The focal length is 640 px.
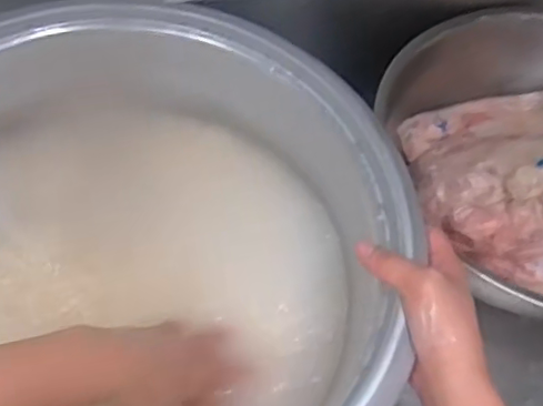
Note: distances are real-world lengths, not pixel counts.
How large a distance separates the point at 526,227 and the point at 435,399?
0.749 ft

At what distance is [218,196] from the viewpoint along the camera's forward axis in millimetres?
578

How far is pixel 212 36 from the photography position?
0.555 meters

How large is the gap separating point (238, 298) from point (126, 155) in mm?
167

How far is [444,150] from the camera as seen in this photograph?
2.082 ft

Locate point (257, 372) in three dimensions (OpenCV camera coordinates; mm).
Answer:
(-12, 133, 493)

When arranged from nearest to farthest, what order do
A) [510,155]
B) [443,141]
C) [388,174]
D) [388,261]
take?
[388,261], [388,174], [510,155], [443,141]

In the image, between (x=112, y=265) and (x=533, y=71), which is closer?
(x=112, y=265)

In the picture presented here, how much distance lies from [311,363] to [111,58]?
1.020ft

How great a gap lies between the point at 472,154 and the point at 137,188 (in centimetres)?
30.3

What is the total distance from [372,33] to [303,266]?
0.293m

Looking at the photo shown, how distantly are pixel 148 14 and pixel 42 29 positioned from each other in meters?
0.095

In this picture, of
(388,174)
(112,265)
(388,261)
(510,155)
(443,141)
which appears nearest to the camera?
(388,261)

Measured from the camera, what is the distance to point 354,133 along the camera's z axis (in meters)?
0.506

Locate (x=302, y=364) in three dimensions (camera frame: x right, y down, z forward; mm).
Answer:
(24, 127, 499)

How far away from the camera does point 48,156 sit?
1.796 ft

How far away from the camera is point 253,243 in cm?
55.2

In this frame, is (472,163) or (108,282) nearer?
(108,282)

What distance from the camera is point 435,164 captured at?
0.620 m

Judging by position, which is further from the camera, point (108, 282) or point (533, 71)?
point (533, 71)

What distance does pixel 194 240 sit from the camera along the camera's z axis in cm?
55.2

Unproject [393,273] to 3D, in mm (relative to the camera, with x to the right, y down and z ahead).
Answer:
(77, 46, 421)

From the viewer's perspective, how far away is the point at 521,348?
1.981ft
